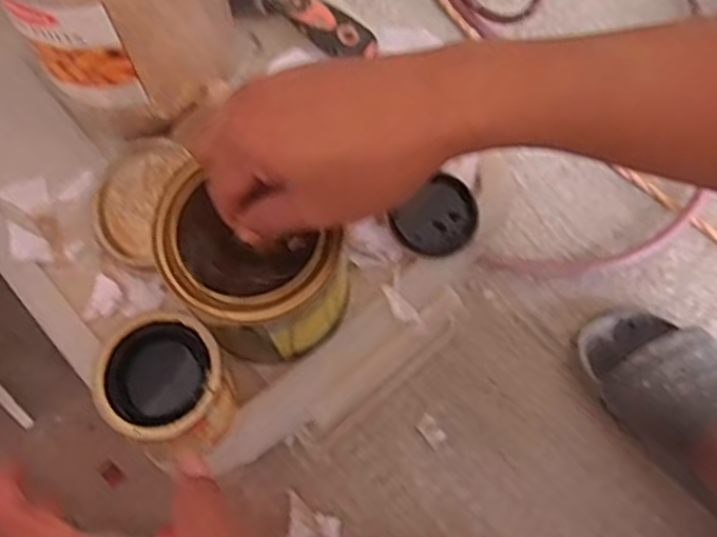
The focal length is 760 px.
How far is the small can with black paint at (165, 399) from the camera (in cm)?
46.9
